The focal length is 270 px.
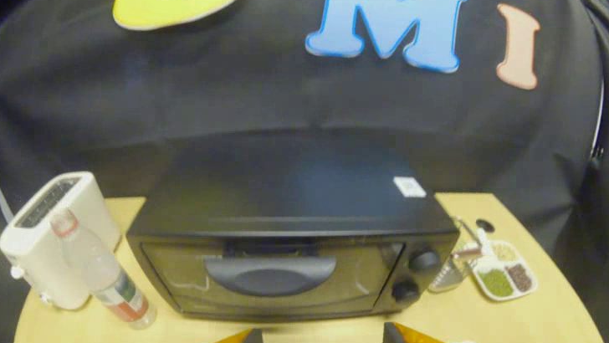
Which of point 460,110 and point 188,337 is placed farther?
point 460,110

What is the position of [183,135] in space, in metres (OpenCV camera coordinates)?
(-0.273, -0.102, 0.563)

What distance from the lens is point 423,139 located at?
632 mm

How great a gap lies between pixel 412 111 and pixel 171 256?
23.37 inches

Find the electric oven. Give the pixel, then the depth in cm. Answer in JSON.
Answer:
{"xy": [290, 258], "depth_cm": 20.5}

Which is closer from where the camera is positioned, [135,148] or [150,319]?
[150,319]

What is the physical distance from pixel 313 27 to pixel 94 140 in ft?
1.92

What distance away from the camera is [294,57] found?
0.51m

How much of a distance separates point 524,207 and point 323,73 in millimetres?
838

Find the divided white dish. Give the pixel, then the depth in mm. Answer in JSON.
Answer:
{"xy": [504, 275], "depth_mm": 347}

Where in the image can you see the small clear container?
(449,273)

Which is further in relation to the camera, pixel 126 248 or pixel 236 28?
pixel 236 28

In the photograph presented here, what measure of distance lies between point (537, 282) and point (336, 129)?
573 millimetres

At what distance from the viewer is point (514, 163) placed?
0.69m

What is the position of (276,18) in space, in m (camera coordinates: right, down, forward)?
(-0.060, -0.359, 0.464)

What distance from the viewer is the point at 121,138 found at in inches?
21.01

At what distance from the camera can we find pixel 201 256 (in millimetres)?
209

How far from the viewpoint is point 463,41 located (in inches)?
18.83

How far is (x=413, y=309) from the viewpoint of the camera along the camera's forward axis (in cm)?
30.5

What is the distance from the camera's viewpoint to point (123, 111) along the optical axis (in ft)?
1.64
